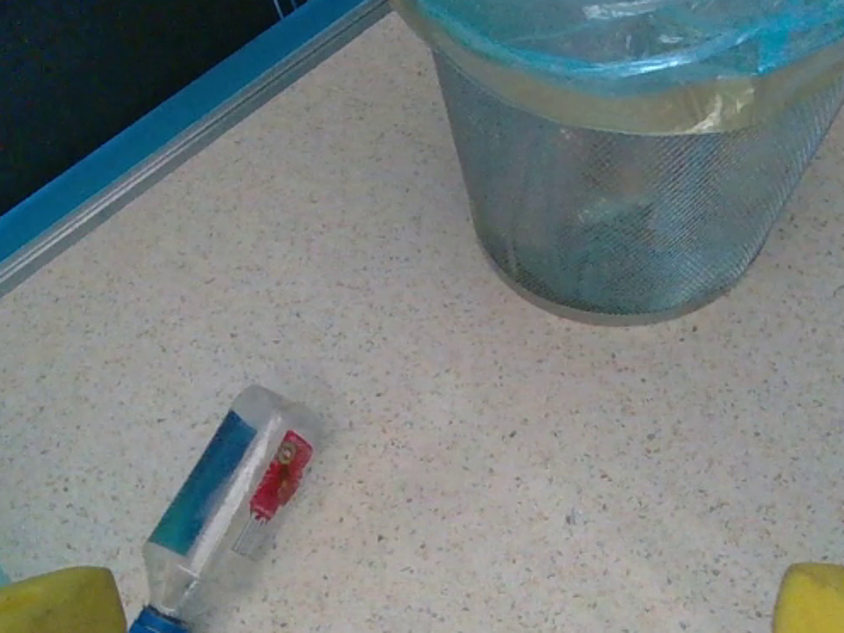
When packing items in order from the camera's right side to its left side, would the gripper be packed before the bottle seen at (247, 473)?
yes
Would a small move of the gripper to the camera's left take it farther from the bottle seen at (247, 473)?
no
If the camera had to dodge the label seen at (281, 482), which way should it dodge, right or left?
right
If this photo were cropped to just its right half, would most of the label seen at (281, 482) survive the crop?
no
